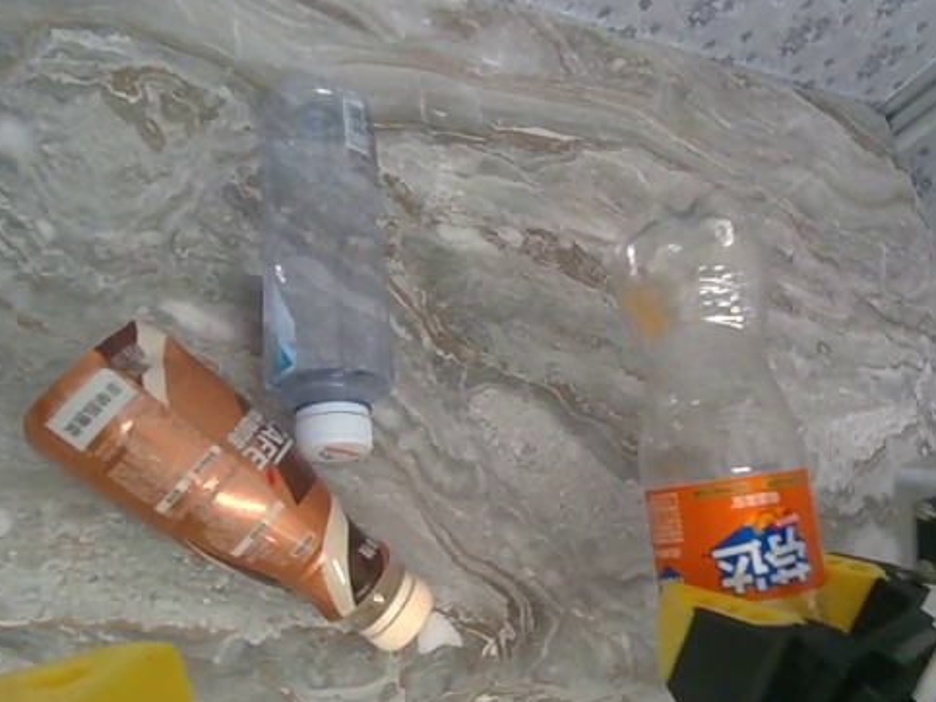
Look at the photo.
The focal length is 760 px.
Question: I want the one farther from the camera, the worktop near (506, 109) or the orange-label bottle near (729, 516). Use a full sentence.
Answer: Between the worktop near (506, 109) and the orange-label bottle near (729, 516), the one lying at greater depth is the worktop.

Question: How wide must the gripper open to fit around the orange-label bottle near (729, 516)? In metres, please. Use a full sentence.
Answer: Side to side, the width of the orange-label bottle near (729, 516) is about 0.046 metres.

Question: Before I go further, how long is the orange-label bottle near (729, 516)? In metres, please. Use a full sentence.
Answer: The longest measurement of the orange-label bottle near (729, 516) is around 0.068 metres.

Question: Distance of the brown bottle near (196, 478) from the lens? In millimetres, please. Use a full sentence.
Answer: The camera sees the brown bottle near (196, 478) at a depth of 266 millimetres.

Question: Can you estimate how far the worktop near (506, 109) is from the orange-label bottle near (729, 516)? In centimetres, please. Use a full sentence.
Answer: The distance from the orange-label bottle near (729, 516) to the worktop near (506, 109) is 32.3 centimetres.

